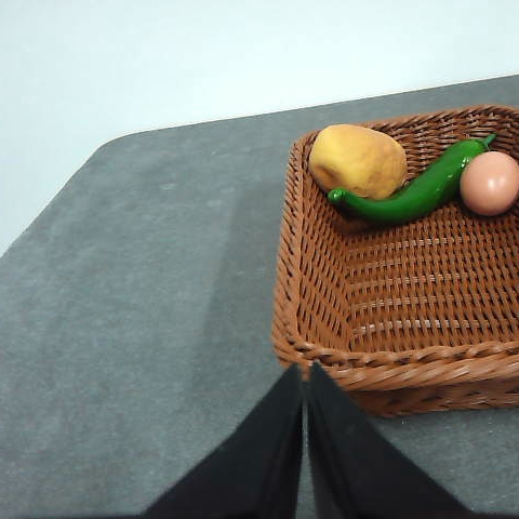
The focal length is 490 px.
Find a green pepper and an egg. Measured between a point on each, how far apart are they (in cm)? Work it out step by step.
Green pepper: pixel (435, 186), depth ≈ 38.2 cm
Egg: pixel (490, 178), depth ≈ 35.4 cm
Difference in the image plane ≈ 3.2 cm
Depth difference = 38.2 - 35.4 = 2.8 cm
Straight-line distance = sqrt(difference in the image plane^2 + depth difference^2) = sqrt(3.2^2 + 2.8^2) = 4.3 cm
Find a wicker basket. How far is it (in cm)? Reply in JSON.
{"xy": [454, 308], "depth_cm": 29.9}
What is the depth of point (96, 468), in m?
0.25
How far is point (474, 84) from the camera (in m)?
0.69
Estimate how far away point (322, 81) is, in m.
0.70
